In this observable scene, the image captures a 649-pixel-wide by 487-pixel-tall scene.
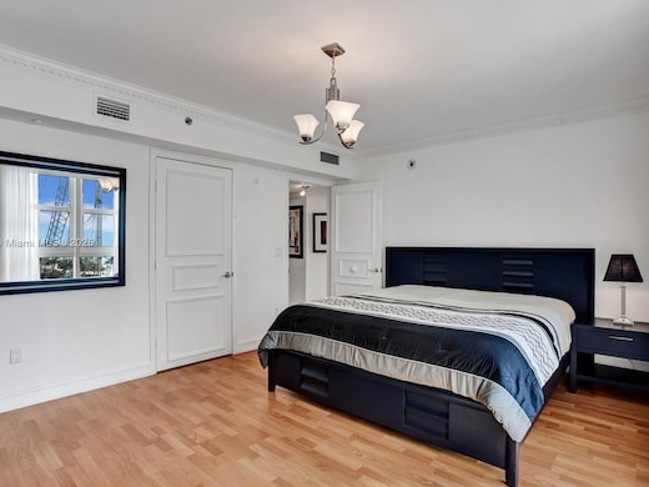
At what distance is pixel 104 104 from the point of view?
3132 mm

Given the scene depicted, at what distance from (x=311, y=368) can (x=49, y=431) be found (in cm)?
176

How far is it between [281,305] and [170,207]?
1852 millimetres

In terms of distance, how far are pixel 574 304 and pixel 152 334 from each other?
401 cm

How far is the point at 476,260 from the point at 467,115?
153cm

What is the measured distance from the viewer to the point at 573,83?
3067 mm

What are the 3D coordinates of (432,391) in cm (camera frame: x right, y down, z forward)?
(63, 86, 228)

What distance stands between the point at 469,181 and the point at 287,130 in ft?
7.07

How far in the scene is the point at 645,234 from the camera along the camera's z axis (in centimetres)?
339

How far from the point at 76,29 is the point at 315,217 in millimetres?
4591

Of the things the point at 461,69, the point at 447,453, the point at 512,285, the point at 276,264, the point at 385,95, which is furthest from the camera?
the point at 276,264

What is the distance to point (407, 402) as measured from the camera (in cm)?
242

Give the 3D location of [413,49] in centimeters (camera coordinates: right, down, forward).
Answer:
(58, -127, 255)

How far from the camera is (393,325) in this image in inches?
101

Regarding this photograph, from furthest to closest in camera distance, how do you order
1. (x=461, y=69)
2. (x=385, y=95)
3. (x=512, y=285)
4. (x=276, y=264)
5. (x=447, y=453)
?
(x=276, y=264)
(x=512, y=285)
(x=385, y=95)
(x=461, y=69)
(x=447, y=453)

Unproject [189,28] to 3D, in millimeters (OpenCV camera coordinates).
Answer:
(-799, -1274, 2343)

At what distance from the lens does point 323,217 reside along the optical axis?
21.6ft

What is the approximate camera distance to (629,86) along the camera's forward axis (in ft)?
10.2

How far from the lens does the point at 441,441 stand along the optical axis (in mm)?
2269

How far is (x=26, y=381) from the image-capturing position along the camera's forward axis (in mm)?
3029

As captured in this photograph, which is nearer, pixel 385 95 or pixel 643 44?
pixel 643 44

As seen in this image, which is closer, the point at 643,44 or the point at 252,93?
the point at 643,44

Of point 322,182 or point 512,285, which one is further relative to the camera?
point 322,182
